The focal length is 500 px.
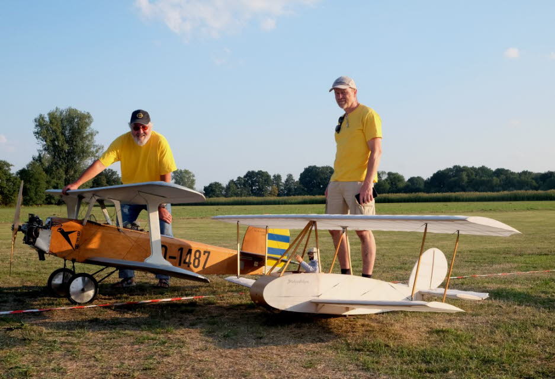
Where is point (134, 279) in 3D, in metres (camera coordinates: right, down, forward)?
(-2.20, 1.39, 7.77)

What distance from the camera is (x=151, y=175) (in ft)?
21.9

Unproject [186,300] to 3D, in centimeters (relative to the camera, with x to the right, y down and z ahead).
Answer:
(-113, 139, 630)

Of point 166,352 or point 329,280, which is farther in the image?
point 329,280

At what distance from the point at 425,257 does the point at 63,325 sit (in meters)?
3.84

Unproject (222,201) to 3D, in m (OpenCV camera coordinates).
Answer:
(-7.63, 1.64, 69.75)

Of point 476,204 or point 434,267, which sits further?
point 476,204

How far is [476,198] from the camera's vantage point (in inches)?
2307

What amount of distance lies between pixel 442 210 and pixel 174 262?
38.6 meters

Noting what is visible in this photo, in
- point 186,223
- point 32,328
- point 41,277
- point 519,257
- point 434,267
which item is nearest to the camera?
point 32,328

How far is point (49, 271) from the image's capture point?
8797mm

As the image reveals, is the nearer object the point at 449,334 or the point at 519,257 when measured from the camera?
the point at 449,334

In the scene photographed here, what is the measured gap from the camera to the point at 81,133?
250ft

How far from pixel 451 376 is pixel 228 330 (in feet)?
7.10

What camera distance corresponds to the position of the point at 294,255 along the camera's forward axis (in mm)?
5230

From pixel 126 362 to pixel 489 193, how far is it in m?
63.3

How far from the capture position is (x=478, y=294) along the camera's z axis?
4789 millimetres

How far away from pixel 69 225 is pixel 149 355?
103 inches

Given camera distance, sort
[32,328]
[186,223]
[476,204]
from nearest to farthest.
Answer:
1. [32,328]
2. [186,223]
3. [476,204]

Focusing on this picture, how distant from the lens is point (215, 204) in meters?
69.2

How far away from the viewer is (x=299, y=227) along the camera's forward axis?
6.61 metres

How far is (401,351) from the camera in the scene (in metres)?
3.92

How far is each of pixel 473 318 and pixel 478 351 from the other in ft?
4.17
